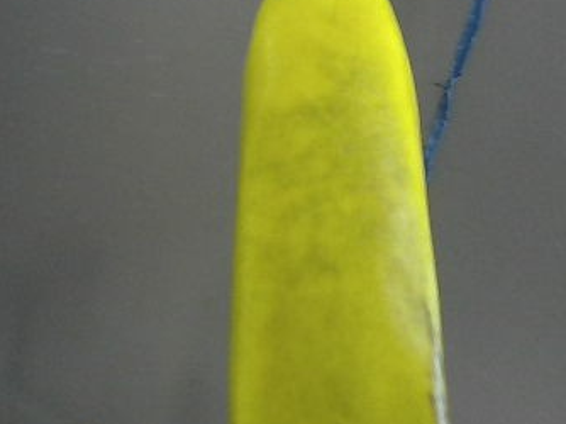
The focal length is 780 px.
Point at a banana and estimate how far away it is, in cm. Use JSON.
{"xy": [338, 380], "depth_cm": 11.6}
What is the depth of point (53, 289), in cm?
54.2
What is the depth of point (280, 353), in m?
0.121
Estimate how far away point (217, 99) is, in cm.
50.0
